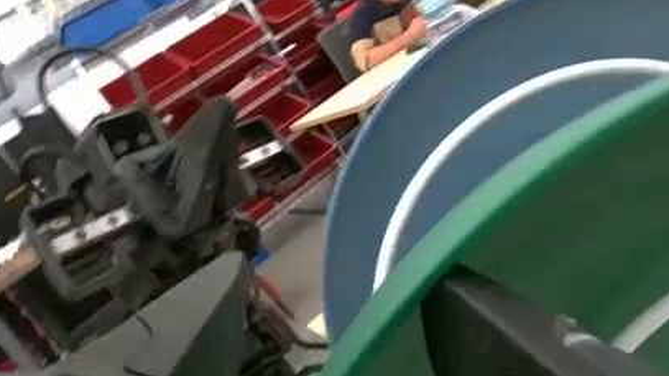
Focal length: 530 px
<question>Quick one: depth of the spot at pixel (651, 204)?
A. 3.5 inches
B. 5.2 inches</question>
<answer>B.</answer>
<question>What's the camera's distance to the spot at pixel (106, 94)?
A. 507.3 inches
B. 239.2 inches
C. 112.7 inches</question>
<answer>C.</answer>
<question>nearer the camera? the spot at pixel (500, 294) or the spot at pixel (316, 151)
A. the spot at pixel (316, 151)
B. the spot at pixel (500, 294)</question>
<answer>B.</answer>
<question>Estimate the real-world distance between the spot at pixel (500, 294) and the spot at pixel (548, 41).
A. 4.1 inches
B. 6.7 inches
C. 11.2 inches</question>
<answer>B.</answer>
